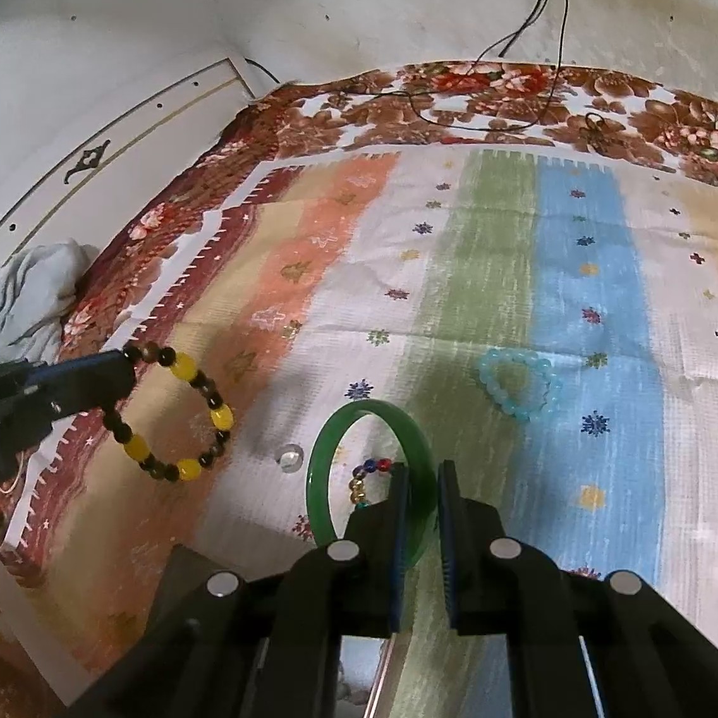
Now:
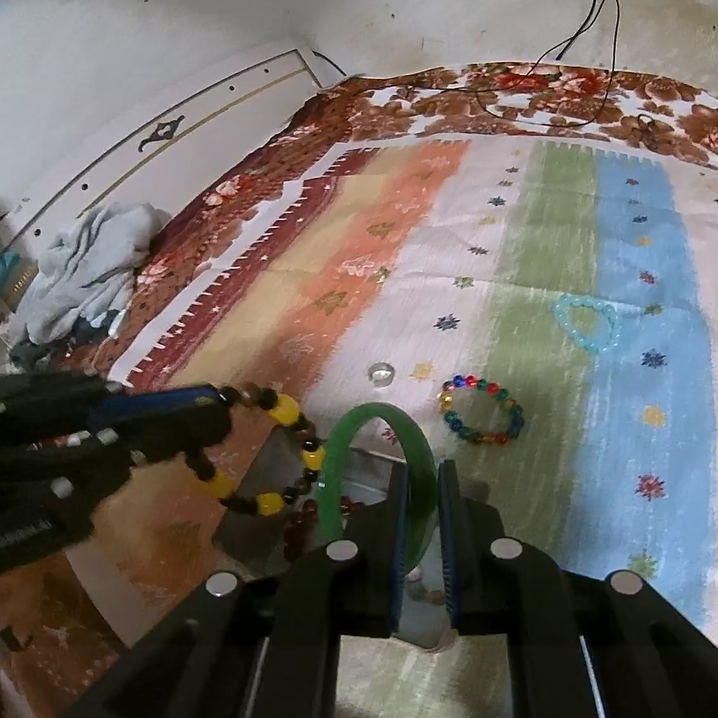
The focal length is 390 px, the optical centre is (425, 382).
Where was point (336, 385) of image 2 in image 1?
[244, 472]
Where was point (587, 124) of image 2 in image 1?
[530, 127]
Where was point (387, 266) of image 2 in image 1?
[298, 318]
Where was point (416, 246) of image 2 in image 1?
[330, 291]
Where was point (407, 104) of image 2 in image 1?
[337, 113]
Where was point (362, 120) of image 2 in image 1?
[290, 134]
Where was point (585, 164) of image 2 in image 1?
[525, 174]
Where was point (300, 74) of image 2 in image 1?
[231, 84]
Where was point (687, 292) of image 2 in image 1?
[637, 331]
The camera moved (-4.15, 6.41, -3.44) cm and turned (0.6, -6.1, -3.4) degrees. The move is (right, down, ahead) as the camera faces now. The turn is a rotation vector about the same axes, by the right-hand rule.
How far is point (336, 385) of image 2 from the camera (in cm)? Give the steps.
Same point in image 1: (244, 472)
Lens distortion: too large to triangulate
Estimated depth ≈ 33.6 cm
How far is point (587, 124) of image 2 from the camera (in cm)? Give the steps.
Same point in image 1: (530, 127)
Lens distortion: too large to triangulate
Estimated depth ≈ 62.1 cm
